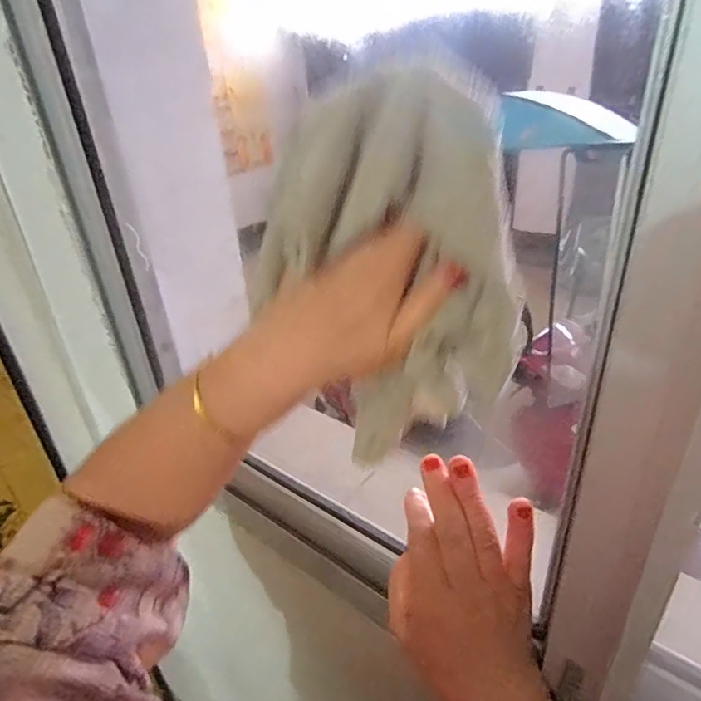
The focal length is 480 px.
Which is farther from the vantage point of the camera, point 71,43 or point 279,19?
point 279,19

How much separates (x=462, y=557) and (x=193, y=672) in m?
0.698

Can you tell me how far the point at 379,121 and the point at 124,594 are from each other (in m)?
0.297

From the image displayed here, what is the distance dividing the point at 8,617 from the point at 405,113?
0.994 ft

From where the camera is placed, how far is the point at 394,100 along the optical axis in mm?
205

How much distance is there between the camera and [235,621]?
2.613 ft

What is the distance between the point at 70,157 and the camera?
0.445 metres

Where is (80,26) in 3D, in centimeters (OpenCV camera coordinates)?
(-23.3, -28.0, 41.6)

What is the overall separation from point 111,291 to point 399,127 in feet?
1.370

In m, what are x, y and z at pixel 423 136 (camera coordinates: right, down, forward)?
(0.031, -0.091, 0.206)

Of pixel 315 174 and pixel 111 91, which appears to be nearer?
pixel 315 174

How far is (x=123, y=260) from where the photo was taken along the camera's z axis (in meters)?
0.498

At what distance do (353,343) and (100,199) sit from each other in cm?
35.0

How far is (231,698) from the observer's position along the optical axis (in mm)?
755

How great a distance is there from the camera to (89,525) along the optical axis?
0.985ft

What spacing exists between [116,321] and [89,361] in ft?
0.669

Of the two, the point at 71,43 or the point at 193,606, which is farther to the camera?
the point at 193,606

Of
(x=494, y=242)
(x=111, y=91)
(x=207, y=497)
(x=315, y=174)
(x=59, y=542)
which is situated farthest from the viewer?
(x=111, y=91)

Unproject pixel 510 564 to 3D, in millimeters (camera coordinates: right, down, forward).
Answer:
(95, 127, 287)

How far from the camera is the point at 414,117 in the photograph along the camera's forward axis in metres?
0.204

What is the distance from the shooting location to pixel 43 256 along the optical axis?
0.614m

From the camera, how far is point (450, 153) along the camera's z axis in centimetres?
20.6

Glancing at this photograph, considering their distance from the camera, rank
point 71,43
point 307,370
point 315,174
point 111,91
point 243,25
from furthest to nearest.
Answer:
point 243,25, point 111,91, point 71,43, point 307,370, point 315,174
